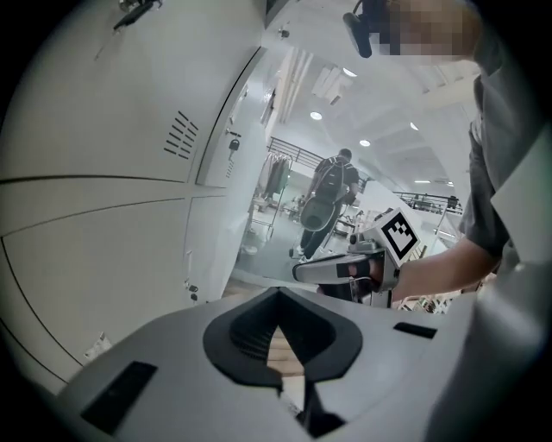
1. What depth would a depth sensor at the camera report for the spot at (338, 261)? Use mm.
The camera is 162 millimetres from the spot at (338, 261).
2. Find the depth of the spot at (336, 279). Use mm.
I'd estimate 156 millimetres.
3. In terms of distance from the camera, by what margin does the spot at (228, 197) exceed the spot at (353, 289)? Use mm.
It's 403 millimetres farther away.
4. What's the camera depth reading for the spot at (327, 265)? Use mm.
Estimated at 164 millimetres.
